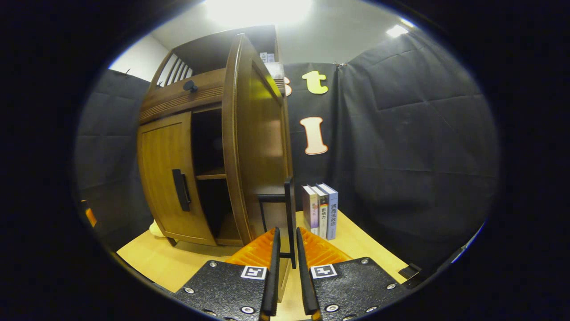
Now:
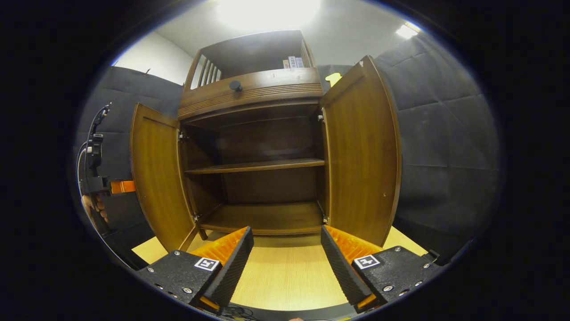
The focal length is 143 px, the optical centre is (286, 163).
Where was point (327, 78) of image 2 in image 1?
[303, 76]
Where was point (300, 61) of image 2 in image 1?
[272, 57]
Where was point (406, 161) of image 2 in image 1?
[385, 164]
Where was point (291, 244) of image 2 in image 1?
hidden
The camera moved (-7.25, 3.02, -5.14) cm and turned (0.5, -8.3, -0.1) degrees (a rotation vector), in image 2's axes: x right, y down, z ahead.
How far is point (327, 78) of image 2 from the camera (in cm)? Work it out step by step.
Same point in image 1: (303, 76)
Lens distortion: too large to triangulate
Estimated depth ≈ 112.7 cm
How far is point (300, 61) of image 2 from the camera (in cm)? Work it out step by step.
Same point in image 1: (272, 57)
Lens distortion: too large to triangulate
Estimated depth ≈ 63.8 cm
